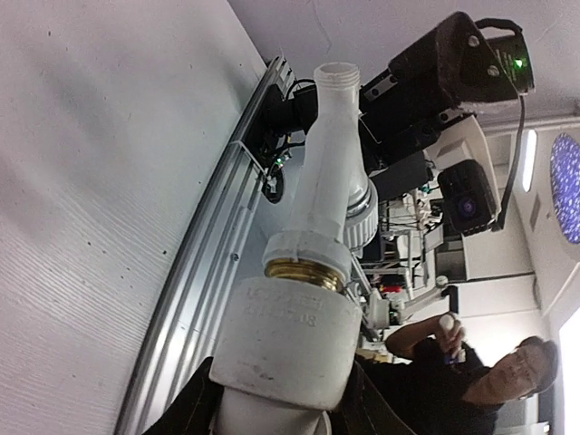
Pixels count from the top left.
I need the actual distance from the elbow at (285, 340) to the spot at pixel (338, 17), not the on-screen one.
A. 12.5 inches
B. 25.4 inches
B
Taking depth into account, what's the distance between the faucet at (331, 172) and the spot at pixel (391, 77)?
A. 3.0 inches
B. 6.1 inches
B
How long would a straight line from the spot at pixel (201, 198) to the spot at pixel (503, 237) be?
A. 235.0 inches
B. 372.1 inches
A
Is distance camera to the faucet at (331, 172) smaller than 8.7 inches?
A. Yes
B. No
A
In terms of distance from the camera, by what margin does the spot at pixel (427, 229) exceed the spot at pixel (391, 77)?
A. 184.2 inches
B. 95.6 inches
B
